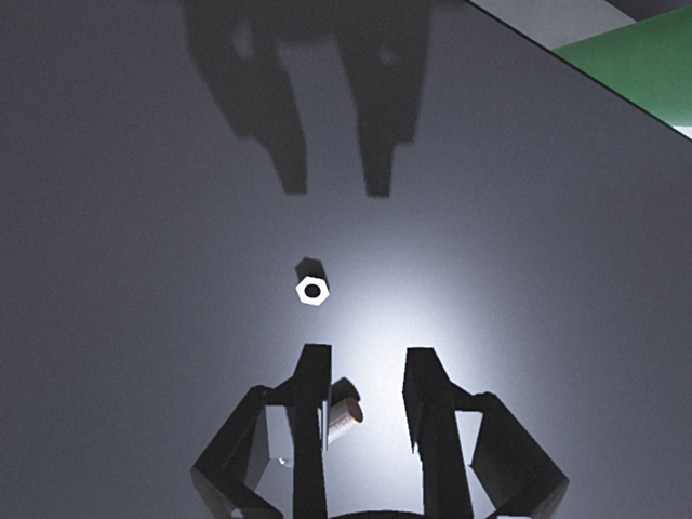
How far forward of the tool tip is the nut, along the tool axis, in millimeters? About 63 millimetres along the axis.
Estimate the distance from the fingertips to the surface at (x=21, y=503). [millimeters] approx 354 millimetres
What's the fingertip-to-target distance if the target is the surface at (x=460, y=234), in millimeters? Something like 92 millimetres.
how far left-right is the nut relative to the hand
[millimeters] 31 millimetres left to line up with the nut.
